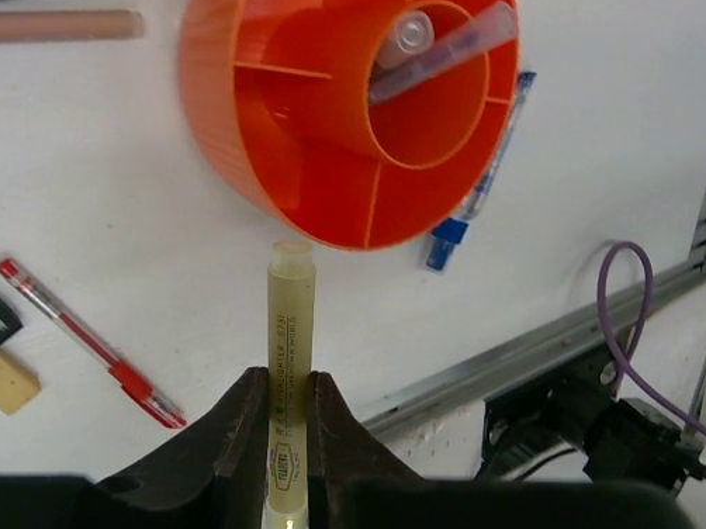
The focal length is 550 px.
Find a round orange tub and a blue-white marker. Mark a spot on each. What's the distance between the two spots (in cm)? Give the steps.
Round orange tub: at (279, 47), depth ≈ 25.2 cm
Blue-white marker: at (454, 234), depth ≈ 37.8 cm
Gap in the image plane ≈ 13.3 cm
Depth gap = 37.8 − 25.2 = 12.6 cm
Total distance = √(gap in the image plane² + depth gap²) = √(13.3² + 12.6²) = 18.3 cm
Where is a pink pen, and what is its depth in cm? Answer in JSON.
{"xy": [138, 389], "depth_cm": 32.8}
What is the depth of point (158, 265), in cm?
31.1
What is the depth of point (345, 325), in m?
0.397
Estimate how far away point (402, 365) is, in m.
0.444
